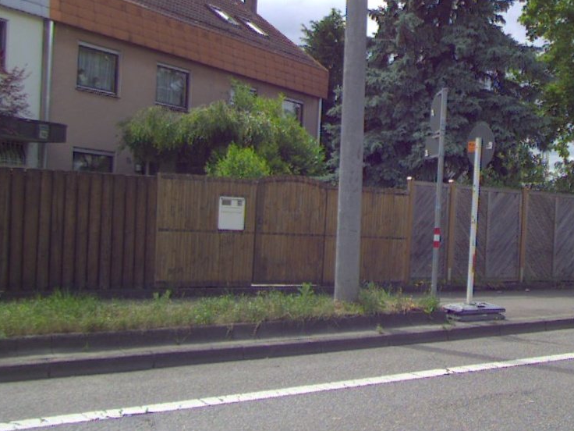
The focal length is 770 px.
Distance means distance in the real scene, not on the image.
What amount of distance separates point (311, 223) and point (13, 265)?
15.2 ft

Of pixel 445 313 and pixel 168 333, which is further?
pixel 445 313

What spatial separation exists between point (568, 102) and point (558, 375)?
41.9ft

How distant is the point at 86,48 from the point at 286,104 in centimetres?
901

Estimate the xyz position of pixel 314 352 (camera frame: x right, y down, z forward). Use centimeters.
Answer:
(33, 148, 866)

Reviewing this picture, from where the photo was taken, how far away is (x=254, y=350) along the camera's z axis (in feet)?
28.1

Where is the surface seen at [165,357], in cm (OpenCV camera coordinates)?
(-123, 140, 807)

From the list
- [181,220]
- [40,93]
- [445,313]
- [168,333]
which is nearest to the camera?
[168,333]

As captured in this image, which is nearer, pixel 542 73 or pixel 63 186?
pixel 63 186

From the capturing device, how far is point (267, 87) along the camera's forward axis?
2713cm

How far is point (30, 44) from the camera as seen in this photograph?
1974cm

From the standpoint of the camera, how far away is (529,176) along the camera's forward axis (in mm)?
15534

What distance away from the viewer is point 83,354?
7.66 meters

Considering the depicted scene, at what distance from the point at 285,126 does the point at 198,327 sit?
50.9ft

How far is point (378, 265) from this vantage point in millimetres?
13693

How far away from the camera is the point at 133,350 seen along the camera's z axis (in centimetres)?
797

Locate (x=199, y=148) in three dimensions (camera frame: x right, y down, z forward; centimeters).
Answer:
(-221, -164, 2023)

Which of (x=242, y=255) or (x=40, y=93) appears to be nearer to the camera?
(x=242, y=255)

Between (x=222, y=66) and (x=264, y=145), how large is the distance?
410 cm

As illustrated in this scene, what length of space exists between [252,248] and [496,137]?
6402 mm

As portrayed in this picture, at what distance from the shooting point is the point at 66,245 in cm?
1131

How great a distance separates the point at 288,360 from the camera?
26.7 ft

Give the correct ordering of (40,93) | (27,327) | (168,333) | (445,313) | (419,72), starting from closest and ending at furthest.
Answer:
(27,327), (168,333), (445,313), (419,72), (40,93)
